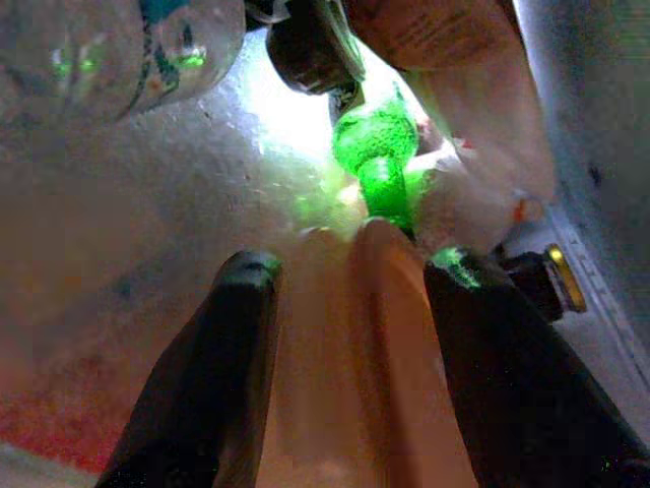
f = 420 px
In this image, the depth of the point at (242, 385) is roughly 0.062 metres.
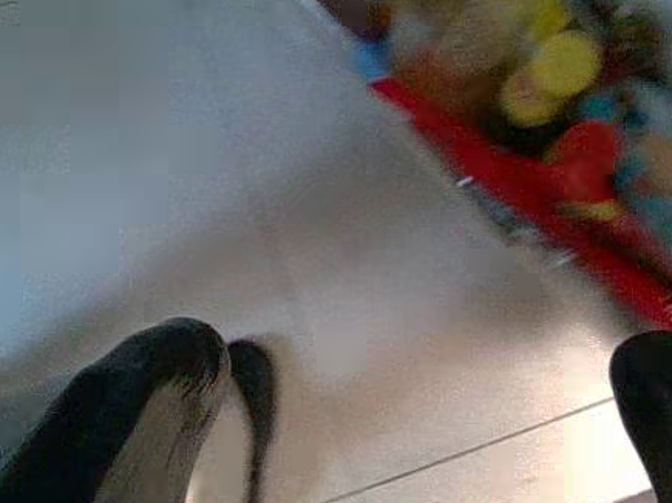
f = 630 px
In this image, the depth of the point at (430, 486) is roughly 0.620 metres.
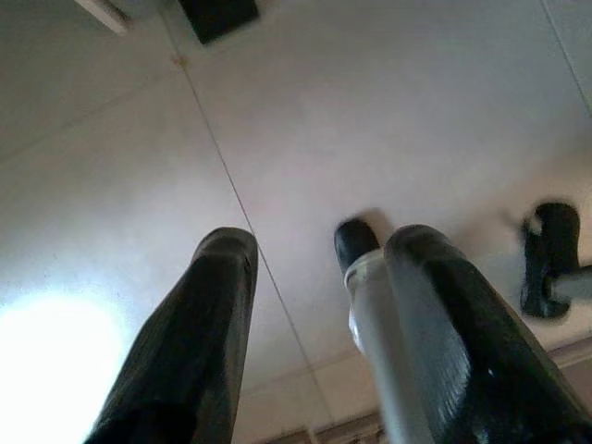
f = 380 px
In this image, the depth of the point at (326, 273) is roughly 0.657 metres.
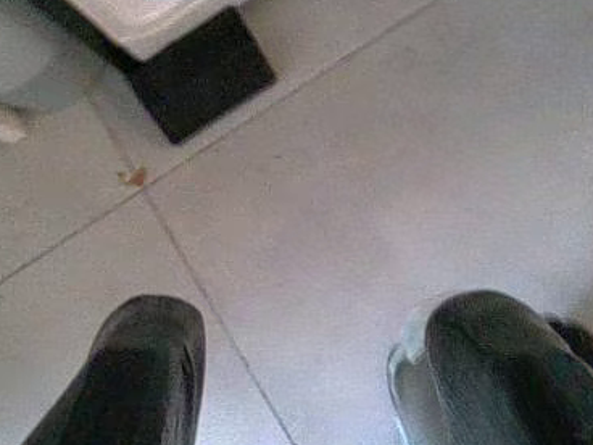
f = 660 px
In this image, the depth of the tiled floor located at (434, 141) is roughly 0.582 metres.
